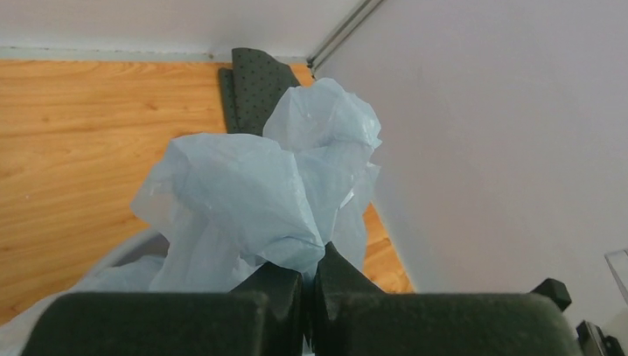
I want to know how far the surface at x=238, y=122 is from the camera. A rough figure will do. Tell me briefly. 27 inches from the camera.
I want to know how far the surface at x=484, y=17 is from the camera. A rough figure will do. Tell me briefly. 26 inches from the camera.
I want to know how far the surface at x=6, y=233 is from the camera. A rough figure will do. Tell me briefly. 17 inches from the camera.
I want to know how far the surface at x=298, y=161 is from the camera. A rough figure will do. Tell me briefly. 4 inches from the camera.
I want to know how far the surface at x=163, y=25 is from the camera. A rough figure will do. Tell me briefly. 24 inches from the camera.
